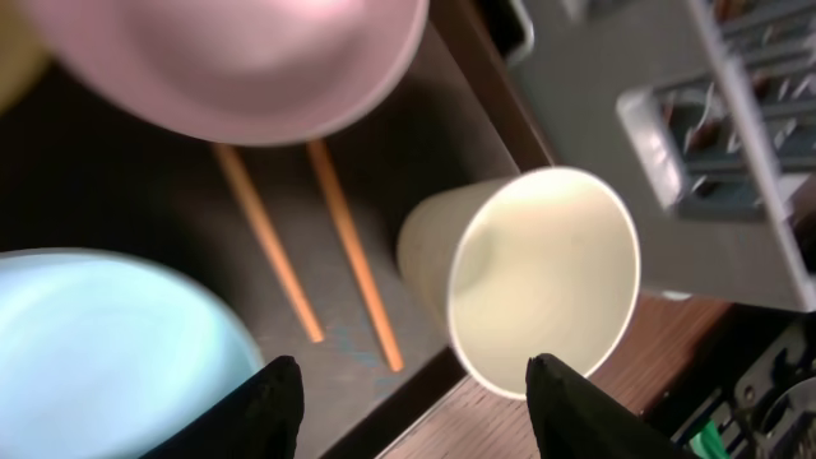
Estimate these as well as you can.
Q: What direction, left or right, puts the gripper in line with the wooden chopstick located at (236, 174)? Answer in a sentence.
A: In this image, the wooden chopstick located at (236, 174) sits on the gripper's left.
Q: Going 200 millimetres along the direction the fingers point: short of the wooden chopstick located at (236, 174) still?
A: Nope.
